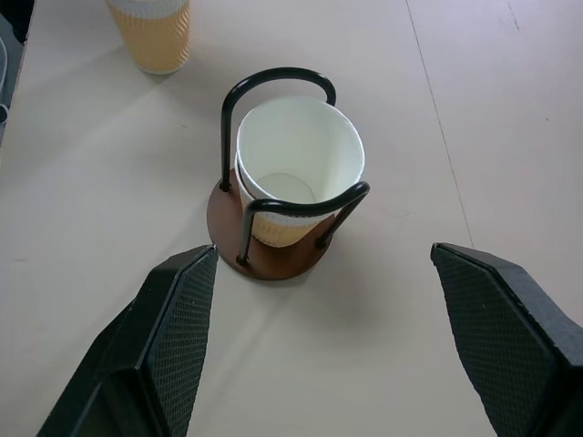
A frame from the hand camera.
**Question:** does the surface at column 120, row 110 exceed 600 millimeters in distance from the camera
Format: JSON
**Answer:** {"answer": false}

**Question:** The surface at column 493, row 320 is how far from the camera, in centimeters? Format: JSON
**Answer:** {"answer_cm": 7.4}

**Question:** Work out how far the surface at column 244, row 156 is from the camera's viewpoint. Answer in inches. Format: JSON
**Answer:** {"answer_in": 8.9}

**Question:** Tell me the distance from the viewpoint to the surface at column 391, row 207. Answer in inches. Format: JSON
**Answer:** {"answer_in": 13.1}

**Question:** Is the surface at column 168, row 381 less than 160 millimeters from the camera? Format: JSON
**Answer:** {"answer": true}

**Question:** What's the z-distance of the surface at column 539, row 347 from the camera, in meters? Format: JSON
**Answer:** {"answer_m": 0.061}

